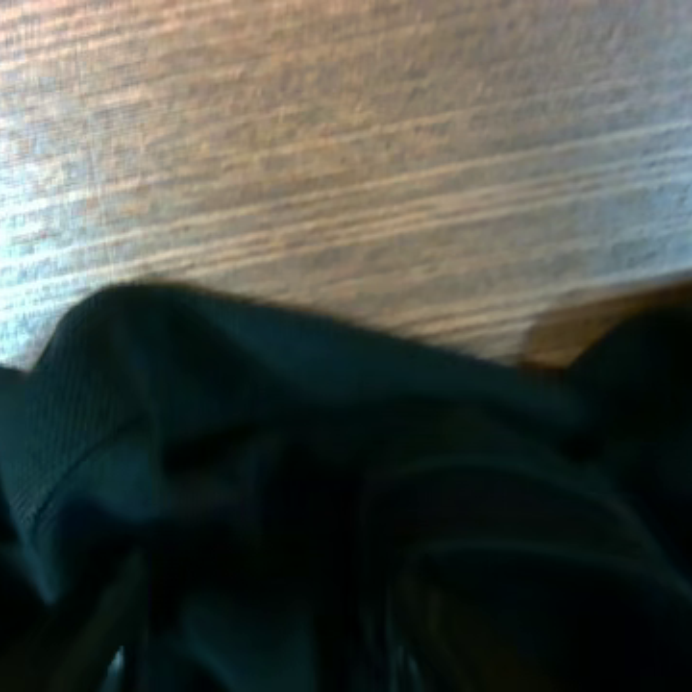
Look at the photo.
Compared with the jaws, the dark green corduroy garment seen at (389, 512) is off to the right.
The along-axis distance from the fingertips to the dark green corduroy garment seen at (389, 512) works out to 12 millimetres.
